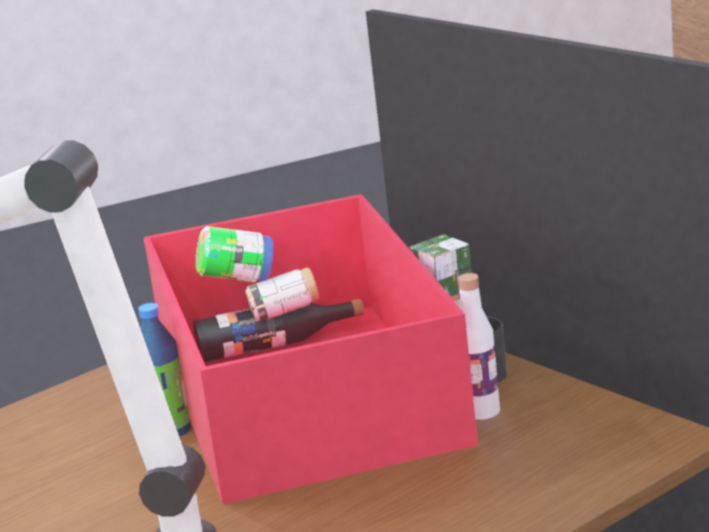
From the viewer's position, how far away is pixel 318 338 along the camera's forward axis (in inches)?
114.91

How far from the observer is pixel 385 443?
244.7 cm

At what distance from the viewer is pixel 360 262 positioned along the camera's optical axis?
9.800 feet

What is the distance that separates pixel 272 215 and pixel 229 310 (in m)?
0.193

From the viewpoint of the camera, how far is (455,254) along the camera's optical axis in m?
2.663

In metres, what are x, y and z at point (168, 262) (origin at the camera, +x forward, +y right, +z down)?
(2.893, -0.330, -0.006)

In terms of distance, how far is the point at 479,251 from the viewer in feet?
10.187

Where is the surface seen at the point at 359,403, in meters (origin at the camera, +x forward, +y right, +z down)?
(2.413, 0.007, 0.204)

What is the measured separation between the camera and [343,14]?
609.6 cm

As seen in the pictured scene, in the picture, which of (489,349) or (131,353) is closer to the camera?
(131,353)

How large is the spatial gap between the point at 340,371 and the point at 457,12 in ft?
13.344

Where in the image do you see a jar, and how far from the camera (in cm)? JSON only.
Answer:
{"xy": [282, 293], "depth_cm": 281.4}

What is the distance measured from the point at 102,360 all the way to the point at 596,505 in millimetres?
2631

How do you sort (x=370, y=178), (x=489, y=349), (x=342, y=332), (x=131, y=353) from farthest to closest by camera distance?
1. (x=370, y=178)
2. (x=342, y=332)
3. (x=489, y=349)
4. (x=131, y=353)

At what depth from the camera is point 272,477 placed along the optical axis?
241.8cm

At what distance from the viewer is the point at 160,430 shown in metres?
2.192

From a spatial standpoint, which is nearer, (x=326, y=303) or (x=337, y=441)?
(x=337, y=441)

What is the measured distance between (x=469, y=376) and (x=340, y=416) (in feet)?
0.668
